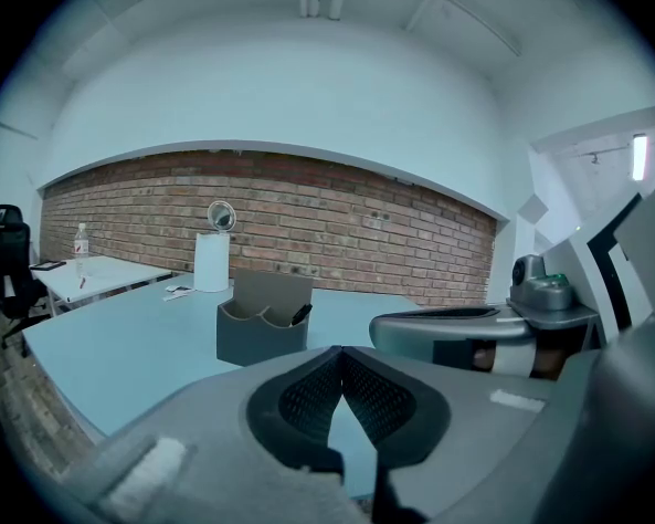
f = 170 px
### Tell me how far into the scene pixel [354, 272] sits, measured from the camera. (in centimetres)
85.9 cm

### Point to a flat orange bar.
Not visible

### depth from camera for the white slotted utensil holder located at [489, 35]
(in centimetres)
Not visible

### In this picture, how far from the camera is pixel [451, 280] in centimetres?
94.4 cm

